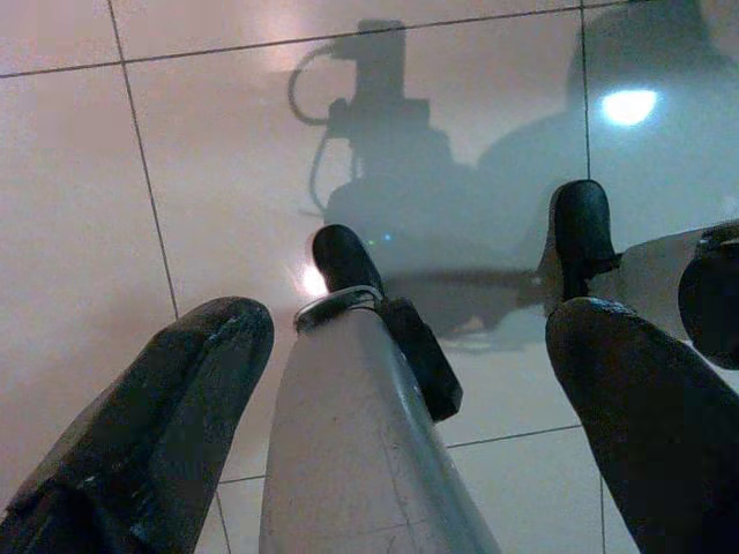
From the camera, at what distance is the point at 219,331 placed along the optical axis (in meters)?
0.079

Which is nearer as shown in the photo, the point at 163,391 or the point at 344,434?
the point at 163,391

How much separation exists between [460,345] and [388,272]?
0.143m

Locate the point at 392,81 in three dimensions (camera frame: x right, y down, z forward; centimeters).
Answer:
(2.4, -24.2, 57.5)

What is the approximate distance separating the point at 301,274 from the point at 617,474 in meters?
0.557

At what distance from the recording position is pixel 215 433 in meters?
0.078

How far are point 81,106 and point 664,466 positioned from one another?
0.670 m

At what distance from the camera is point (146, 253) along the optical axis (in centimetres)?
60.3

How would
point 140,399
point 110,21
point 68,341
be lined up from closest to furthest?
point 140,399, point 110,21, point 68,341

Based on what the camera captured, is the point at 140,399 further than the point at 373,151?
No

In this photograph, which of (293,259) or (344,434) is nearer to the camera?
(344,434)

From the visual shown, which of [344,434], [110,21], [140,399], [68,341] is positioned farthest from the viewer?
[68,341]

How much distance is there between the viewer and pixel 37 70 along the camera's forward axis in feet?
1.786

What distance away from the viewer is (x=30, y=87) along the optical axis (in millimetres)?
547

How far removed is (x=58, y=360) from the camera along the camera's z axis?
0.624 m

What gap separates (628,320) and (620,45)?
63.8cm

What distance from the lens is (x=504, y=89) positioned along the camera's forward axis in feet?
1.917

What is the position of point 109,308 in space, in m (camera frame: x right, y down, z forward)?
(-0.346, 0.041, 0.614)

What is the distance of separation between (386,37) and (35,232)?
497 millimetres

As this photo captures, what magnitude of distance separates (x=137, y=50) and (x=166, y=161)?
0.130 metres

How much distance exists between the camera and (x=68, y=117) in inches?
22.06

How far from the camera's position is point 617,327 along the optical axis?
0.085 meters

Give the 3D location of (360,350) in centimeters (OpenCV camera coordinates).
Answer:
(-0.6, 3.5, 22.6)
